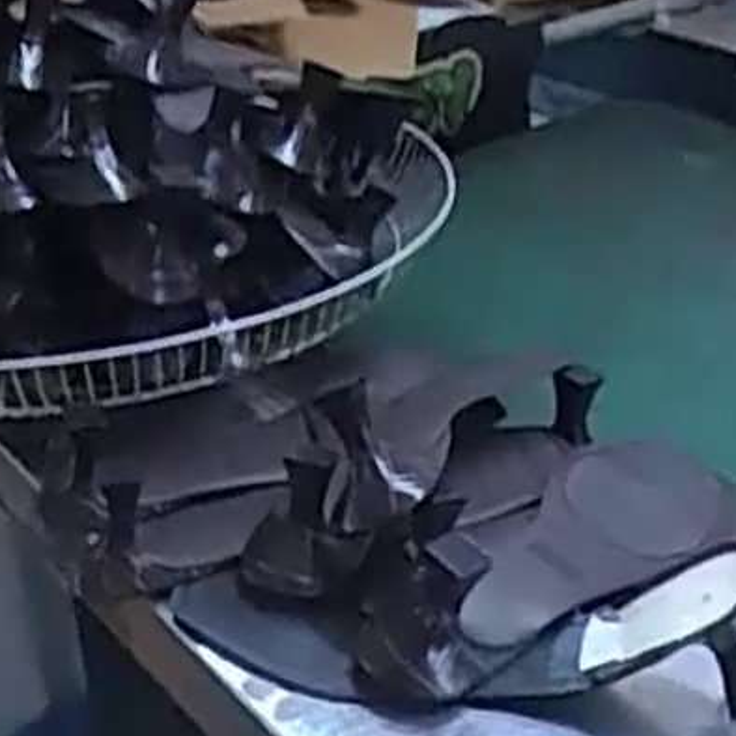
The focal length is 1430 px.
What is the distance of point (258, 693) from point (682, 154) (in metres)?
0.75

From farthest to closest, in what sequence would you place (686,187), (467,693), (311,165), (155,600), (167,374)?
(686,187)
(311,165)
(167,374)
(155,600)
(467,693)

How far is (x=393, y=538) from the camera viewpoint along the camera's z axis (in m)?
0.58

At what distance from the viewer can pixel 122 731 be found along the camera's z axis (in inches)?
47.27

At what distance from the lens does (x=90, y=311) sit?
672mm

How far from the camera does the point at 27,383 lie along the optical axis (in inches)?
26.14

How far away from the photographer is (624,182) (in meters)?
1.21

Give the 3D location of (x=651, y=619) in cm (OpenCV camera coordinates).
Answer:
(10.4, 9.3, 53.8)

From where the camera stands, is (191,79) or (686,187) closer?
(191,79)

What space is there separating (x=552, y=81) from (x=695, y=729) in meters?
0.94

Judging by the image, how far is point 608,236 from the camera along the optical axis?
3.717ft

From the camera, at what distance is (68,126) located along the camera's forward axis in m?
0.71

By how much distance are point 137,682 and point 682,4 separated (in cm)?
77.1

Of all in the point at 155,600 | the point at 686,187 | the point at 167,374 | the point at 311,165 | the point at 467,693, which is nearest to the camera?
the point at 467,693

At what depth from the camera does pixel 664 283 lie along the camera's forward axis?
106.2 centimetres

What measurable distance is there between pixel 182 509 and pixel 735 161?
608 mm

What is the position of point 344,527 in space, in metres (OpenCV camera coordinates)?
(-0.010, 0.066, 0.593)

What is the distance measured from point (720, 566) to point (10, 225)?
372 mm

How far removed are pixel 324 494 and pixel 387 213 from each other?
233 mm

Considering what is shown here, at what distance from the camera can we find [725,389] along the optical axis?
1.10 m

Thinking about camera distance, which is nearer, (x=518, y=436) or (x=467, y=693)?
(x=467, y=693)

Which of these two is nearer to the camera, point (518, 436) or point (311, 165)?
point (518, 436)

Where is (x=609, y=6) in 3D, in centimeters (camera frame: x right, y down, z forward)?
(21.0, -31.7, 129.3)
